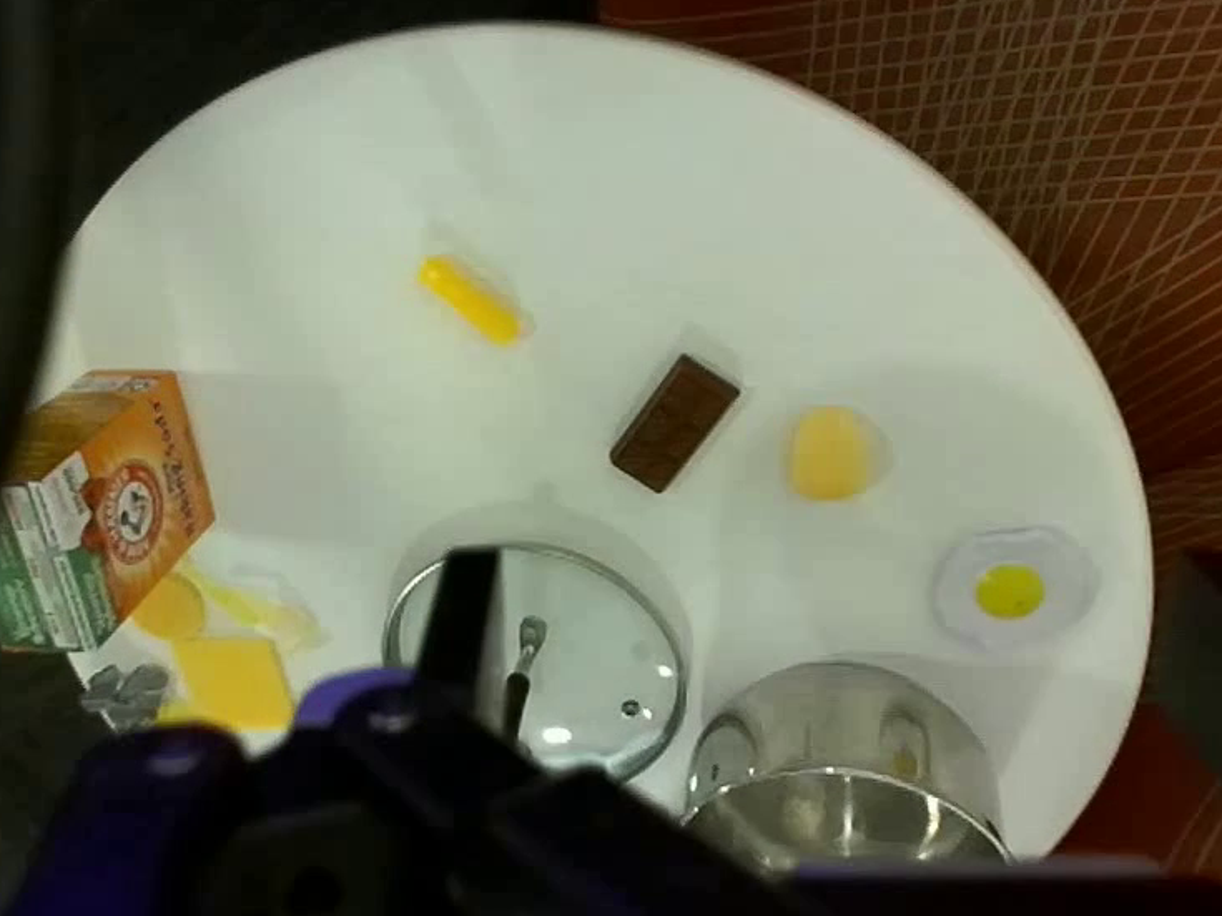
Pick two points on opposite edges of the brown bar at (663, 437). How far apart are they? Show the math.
True size ≈ 6.7 cm
Edge pixels: (634, 478), (712, 370)
Size in pixels = √((712 - 634)² + (478 - 370)²) = 133 px
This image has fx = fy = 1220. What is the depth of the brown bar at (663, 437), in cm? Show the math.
Depth = focal length × true size / size in pixels = 1220 × 6.7 / 133 = 61.5 cm
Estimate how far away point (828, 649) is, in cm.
62.8
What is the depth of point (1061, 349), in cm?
54.2
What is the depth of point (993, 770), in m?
0.637
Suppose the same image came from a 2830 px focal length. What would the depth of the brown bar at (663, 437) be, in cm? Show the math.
Depth = focal length × true size / size in pixels = 2830 × 6.7 / 133 = 142.6 cm
